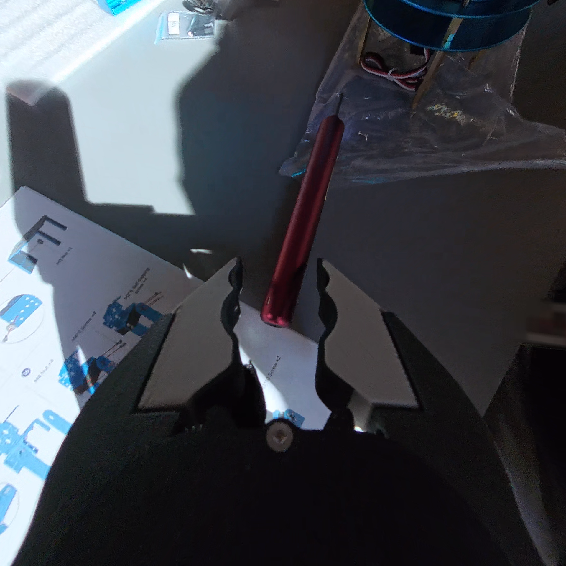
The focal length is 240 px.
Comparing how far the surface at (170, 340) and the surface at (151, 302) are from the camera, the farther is the surface at (151, 302).
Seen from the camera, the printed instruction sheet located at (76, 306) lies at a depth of 15.9 cm.
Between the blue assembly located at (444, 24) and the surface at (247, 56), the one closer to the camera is the blue assembly located at (444, 24).
